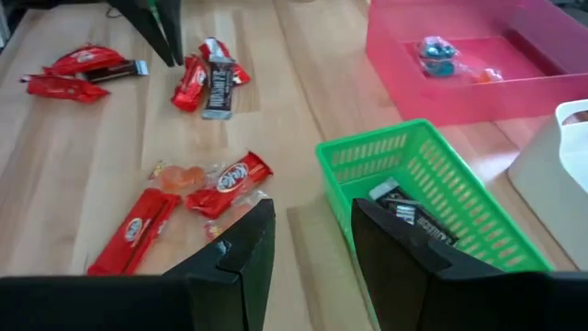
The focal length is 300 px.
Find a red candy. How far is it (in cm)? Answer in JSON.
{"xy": [248, 173], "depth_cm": 27.9}
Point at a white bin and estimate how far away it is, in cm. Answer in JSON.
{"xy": [548, 170], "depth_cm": 25.9}
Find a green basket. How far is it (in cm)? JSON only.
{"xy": [405, 152], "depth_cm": 28.9}
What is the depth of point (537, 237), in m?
0.270
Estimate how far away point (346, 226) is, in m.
0.234
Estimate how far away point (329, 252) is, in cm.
25.2
